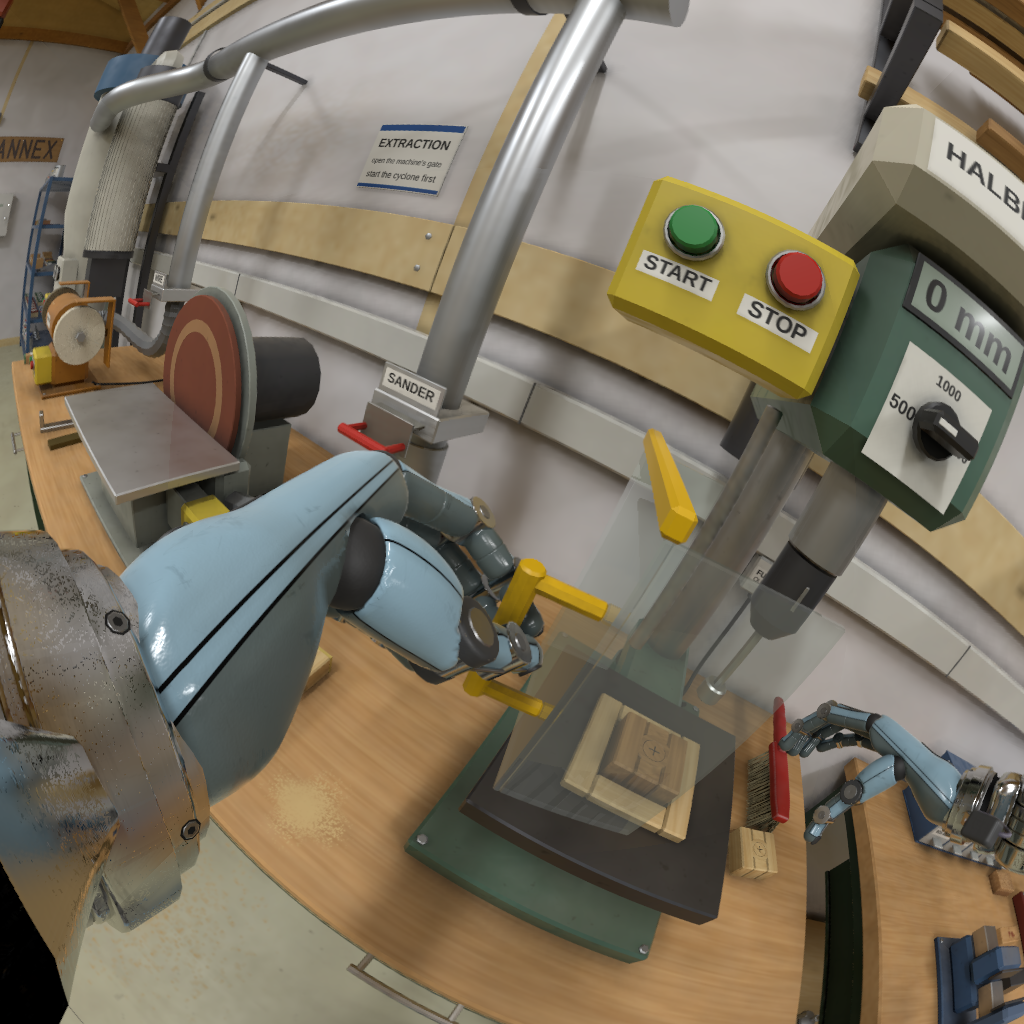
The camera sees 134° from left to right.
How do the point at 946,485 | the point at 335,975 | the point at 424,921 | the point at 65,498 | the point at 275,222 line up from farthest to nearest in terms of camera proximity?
the point at 275,222
the point at 335,975
the point at 65,498
the point at 424,921
the point at 946,485

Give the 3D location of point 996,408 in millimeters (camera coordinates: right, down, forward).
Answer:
(258, -55, 124)

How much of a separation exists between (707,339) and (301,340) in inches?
29.66

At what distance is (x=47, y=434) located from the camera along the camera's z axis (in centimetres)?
57.9

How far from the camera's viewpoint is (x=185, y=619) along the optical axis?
49mm

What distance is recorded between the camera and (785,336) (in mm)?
173

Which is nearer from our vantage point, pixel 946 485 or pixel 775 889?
pixel 946 485

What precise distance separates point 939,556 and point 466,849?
84.3cm

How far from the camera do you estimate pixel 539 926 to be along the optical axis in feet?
0.966

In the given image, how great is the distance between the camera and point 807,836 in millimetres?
250

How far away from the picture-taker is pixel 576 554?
2.717 ft

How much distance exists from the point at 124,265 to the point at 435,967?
2.118m

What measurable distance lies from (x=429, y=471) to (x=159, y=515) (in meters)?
0.436

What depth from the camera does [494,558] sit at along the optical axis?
0.196 meters

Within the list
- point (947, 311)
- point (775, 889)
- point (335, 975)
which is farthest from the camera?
point (335, 975)

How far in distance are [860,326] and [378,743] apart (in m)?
0.572

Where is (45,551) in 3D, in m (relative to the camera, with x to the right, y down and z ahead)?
(-0.062, 0.005, 0.034)

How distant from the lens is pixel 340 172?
806 mm

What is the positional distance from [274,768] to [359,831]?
0.112m

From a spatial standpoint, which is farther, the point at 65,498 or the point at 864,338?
the point at 65,498

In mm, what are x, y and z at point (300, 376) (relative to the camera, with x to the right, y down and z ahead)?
(-374, -239, 687)

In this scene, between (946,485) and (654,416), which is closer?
(946,485)

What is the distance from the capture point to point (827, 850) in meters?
0.732
